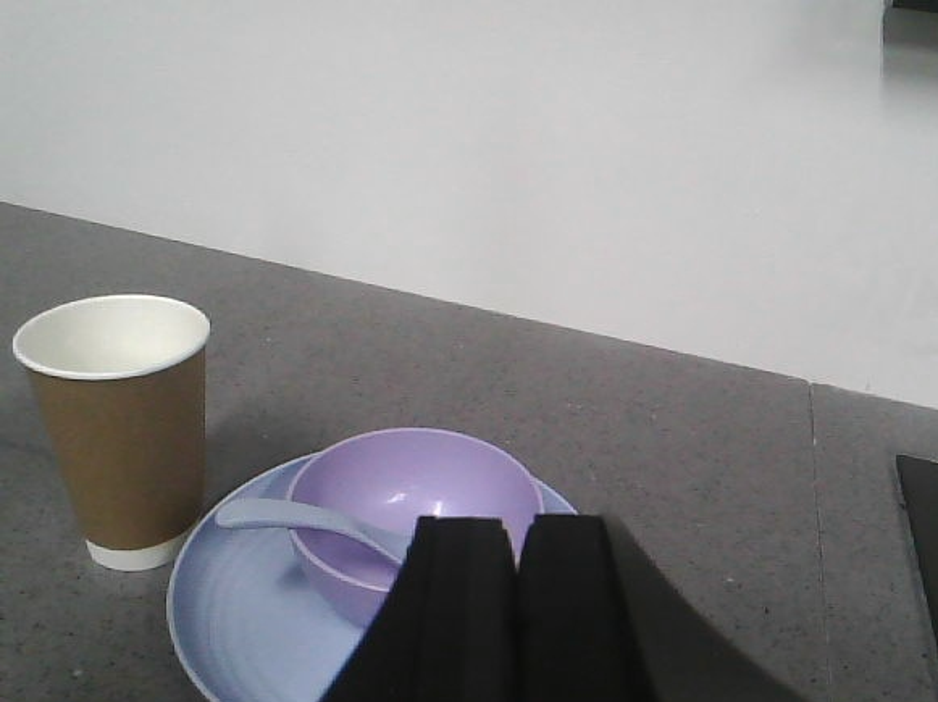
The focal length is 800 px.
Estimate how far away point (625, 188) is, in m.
0.701
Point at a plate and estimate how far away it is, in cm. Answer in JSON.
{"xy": [260, 644], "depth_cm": 38.9}
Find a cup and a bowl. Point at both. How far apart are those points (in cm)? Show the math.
Cup: pixel (146, 394), depth ≈ 38.3 cm
Bowl: pixel (393, 476), depth ≈ 47.4 cm
Gap in the image plane ≈ 11.6 cm
Depth gap = 47.4 - 38.3 = 9.1 cm
Distance = √(gap in the image plane² + depth gap²) = √(11.6² + 9.1²) = 14.7 cm
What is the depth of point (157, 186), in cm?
83.7
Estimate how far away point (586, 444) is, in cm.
58.9
